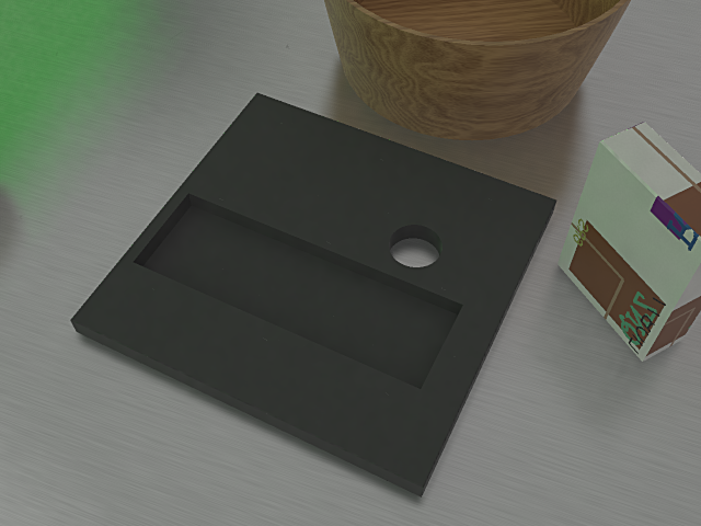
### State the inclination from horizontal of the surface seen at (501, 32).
Approximately 0 degrees.

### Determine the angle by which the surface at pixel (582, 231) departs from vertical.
Approximately 0 degrees.

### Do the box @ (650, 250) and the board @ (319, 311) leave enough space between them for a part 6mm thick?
Yes.

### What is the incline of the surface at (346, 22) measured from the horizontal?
Approximately 80 degrees.

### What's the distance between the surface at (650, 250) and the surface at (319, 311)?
Approximately 146mm.

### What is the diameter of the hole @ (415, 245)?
Approximately 25mm.

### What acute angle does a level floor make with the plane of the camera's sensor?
Approximately 36 degrees.

